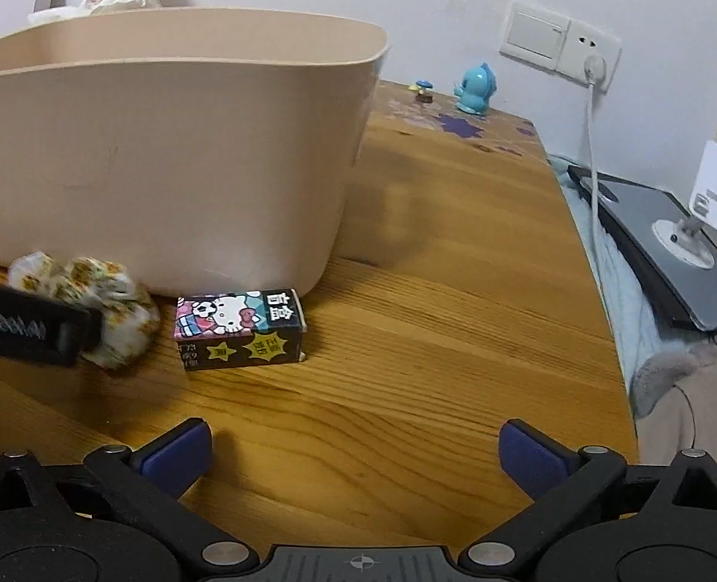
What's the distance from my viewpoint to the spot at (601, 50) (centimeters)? About 51.6 cm
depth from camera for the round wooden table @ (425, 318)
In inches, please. About 9.0 in
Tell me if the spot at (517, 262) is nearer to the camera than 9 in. No
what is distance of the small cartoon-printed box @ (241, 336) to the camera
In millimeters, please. About 172 mm
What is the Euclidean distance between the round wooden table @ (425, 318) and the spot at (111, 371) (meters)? About 0.153 m
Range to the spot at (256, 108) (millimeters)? About 134 mm
